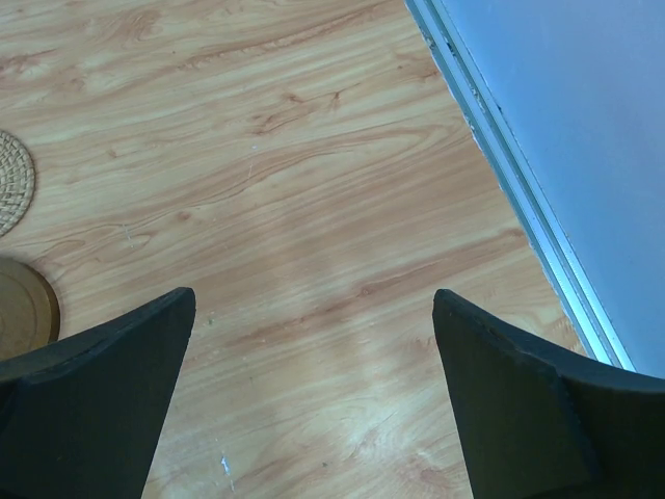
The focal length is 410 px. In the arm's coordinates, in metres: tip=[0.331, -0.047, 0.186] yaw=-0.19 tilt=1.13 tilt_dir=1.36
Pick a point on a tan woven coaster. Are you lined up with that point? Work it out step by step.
Tan woven coaster: at (17, 172)
Going straight down, the gripper lands at: (308, 330)
Offset right in the picture ≈ -0.239 m
Offset up in the picture ≈ 0.123 m
Picture right, in the arm's axes = (cos(yaw), sin(yaw)) = (cos(-0.19), sin(-0.19)) = (0.982, -0.189)
Picture up, in the arm's axes = (-sin(yaw), cos(yaw)) = (0.189, 0.982)
Move = offset right * picture right + offset up * picture up = -0.239 * (0.982, -0.189) + 0.123 * (0.189, 0.982) = (-0.211, 0.166) m
Goal = tip + move = (0.331, -0.047) + (-0.211, 0.166) = (0.120, 0.119) m
Length of the move = sqrt((-0.211)^2 + 0.166^2) = 0.268 m
Lined up (within 0.02 m)? 0.268 >= 0.02, so no
